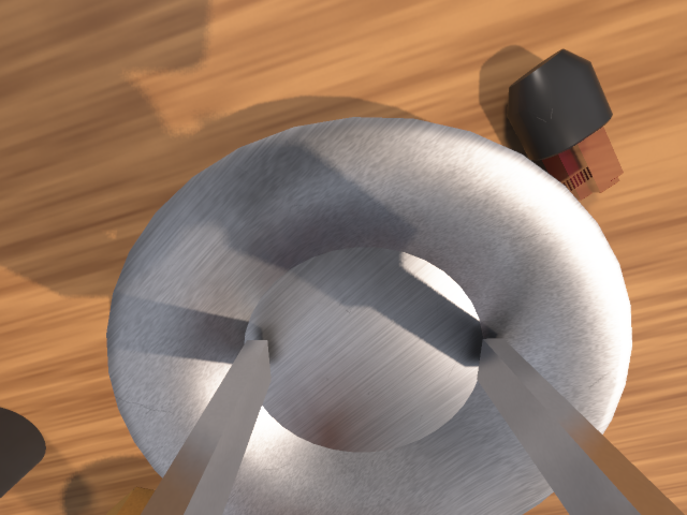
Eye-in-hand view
(1) What's the depth of the plug at x=566, y=122 in this frame? Roughly is fine. Use a full sentence.
Solution: In this image, the depth of the plug at x=566, y=122 is roughly 0.06m.
(2) What distance separates the plate at x=368, y=317 from the camera? Roughly is fine. Use a full sentence.
Solution: From the viewpoint of this photo, the plate at x=368, y=317 is 0.09m away.
(3) What depth does the camera see the surface at x=58, y=432 at? Roughly is fine. Use a full sentence.
Solution: The camera is separated from the surface at x=58, y=432 by 0.11m.
(4) Calculate the distance from the plug at x=566, y=122 to the plate at x=368, y=317. Roughly is fine. Use a full sentence.
Solution: The direct distance between the plug at x=566, y=122 and the plate at x=368, y=317 works out to 0.07m.
(5) Along the viewing direction, how far away is the surface at x=72, y=382? Roughly is fine. Use a full sentence.
Solution: The camera sees the surface at x=72, y=382 at a depth of 0.10m.
(6) How far apart are the surface at x=106, y=241 and the surface at x=459, y=262 in real space, point to point? Roughly is fine. Use a full sentence.
Solution: The real-world distance between the surface at x=106, y=241 and the surface at x=459, y=262 is approximately 0.11m.
(7) distance from camera to the surface at x=618, y=237? Roughly is fine. Use a full sentence.
Solution: The surface at x=618, y=237 sits 0.08m from the camera.
